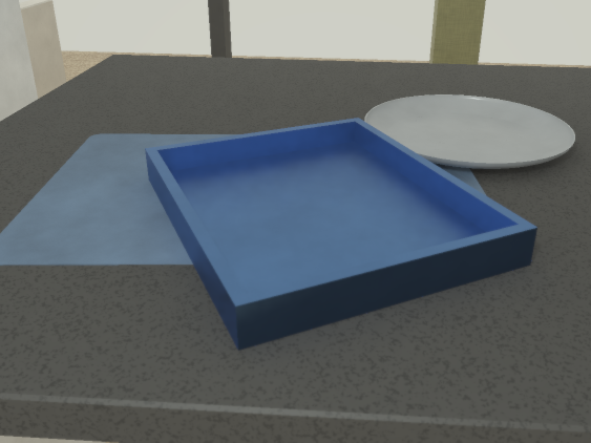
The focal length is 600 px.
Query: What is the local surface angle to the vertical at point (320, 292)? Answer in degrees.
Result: About 0 deg
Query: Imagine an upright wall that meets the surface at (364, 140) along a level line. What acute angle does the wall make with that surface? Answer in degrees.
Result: About 1 deg
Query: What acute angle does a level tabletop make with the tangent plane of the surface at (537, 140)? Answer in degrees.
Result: About 2 deg
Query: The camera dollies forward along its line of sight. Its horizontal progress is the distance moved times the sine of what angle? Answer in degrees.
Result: About 62 deg
